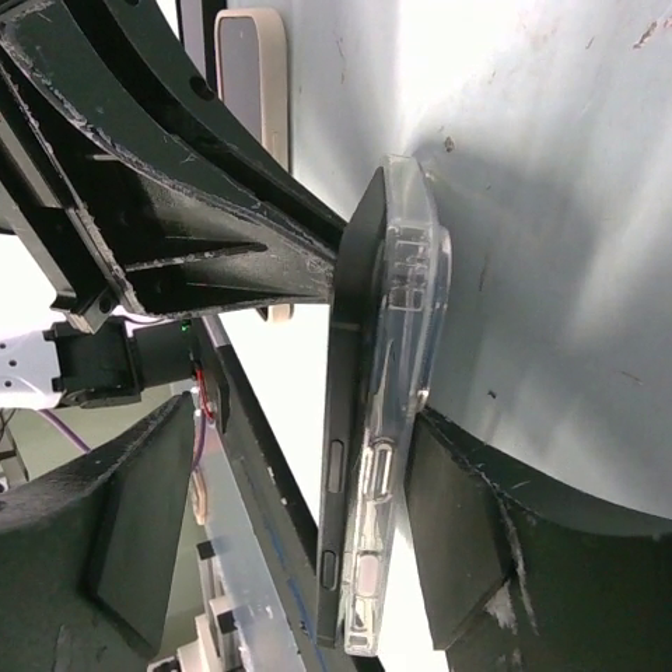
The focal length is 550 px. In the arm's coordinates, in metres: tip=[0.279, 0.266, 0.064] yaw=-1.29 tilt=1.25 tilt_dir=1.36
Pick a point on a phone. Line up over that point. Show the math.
Phone: pixel (252, 42)
Spot straight below the gripper: (447, 370)
Error right in the image ≈ -0.131 m
Error up in the image ≈ 0.097 m
Image right, in the arm's axes = (cos(yaw), sin(yaw)) = (cos(-1.29), sin(-1.29)) = (0.277, -0.961)
Image up, in the arm's axes = (-sin(yaw), cos(yaw)) = (0.961, 0.277)
Move = error right × image right + error up × image up = -0.131 × (0.277, -0.961) + 0.097 × (0.961, 0.277) = (0.057, 0.153) m
Goal = tip + move = (0.279, 0.266) + (0.057, 0.153) = (0.336, 0.419) m
Length of the move = √(0.057² + 0.153²) = 0.163 m
Lined up before the move (within 0.02 m)? 0.163 ≥ 0.02, so no
